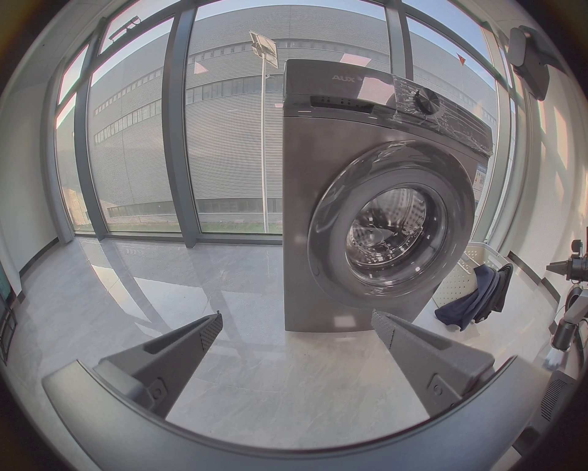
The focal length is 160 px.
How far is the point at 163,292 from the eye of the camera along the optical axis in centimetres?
71.6

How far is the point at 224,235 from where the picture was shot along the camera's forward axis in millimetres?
1217

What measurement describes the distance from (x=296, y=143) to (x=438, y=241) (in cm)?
45.0

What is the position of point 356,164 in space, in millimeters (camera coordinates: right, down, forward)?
(112, -126, 258)

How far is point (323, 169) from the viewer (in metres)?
0.30

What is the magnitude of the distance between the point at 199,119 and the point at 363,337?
5.039 feet

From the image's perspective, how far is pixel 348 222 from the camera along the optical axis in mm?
328

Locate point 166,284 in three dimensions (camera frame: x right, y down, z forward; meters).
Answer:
(-0.755, 0.294, 0.772)

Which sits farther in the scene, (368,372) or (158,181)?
(158,181)

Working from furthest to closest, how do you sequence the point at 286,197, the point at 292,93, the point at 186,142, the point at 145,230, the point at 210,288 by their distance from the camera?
the point at 145,230 → the point at 186,142 → the point at 210,288 → the point at 286,197 → the point at 292,93

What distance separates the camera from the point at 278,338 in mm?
575

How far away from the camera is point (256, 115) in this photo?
0.83 metres

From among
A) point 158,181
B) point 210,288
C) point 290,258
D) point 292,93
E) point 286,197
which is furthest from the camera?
point 158,181

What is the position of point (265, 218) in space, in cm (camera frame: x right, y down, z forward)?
(-20.7, -12.5, 117.1)

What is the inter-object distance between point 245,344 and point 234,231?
87.7 centimetres

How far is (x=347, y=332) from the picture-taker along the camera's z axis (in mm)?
591

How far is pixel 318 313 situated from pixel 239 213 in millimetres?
916

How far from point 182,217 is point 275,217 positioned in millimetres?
689

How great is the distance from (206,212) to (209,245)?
264 millimetres

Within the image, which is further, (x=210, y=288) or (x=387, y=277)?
(x=210, y=288)

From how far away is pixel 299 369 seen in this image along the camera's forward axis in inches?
18.22

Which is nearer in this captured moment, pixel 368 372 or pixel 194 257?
pixel 368 372

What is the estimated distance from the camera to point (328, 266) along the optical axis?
1.231ft
